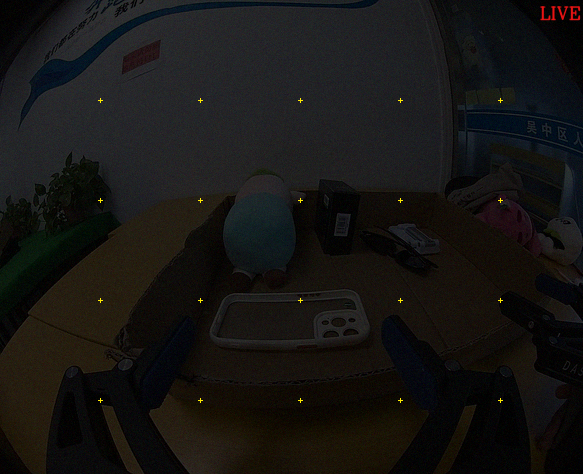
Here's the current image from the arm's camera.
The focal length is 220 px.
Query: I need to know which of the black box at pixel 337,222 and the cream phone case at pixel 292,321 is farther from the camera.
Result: black box
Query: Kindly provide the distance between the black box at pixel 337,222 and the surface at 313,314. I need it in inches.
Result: 5.9
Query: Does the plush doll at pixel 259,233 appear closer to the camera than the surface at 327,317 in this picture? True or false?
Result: false
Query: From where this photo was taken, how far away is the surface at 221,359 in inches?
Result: 7.1
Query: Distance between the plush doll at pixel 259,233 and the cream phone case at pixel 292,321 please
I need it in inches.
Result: 4.2
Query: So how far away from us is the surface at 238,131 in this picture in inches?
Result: 30.9
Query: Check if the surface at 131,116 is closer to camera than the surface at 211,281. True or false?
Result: false
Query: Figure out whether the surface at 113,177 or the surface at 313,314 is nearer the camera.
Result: surface at 313,314
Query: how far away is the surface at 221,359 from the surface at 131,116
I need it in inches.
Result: 43.6
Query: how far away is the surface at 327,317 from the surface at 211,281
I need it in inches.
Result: 6.2
